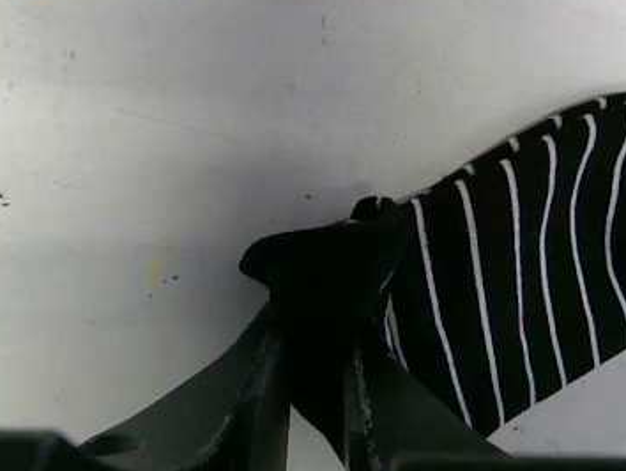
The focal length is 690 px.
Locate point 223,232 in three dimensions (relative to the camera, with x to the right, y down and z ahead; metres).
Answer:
(-0.018, -0.001, 0.143)

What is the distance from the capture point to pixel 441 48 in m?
0.146

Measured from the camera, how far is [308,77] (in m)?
0.138

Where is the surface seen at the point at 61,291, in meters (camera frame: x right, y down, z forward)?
(-0.048, 0.011, 0.134)

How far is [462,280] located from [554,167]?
3.5cm

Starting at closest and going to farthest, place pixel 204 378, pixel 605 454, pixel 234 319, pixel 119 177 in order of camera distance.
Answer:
pixel 204 378 < pixel 119 177 < pixel 234 319 < pixel 605 454

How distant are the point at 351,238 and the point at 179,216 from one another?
0.035 meters

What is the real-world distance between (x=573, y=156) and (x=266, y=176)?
0.254ft

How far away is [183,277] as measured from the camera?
0.469 feet

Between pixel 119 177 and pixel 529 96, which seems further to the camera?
pixel 529 96

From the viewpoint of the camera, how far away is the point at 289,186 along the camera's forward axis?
0.145 metres

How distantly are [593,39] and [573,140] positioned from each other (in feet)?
0.079

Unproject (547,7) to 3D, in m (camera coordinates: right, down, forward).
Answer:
(0.053, -0.051, 0.152)

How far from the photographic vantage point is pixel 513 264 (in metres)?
0.170

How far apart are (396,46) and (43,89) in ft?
0.225

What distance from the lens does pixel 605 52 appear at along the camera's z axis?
163mm

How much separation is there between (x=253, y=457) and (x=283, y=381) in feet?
0.105

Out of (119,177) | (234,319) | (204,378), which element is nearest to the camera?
(204,378)

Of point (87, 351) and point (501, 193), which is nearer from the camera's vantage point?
point (87, 351)

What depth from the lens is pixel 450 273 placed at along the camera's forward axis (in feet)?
0.536

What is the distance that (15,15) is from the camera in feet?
0.376

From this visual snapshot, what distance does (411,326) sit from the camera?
164mm

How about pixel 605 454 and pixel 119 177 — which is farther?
pixel 605 454
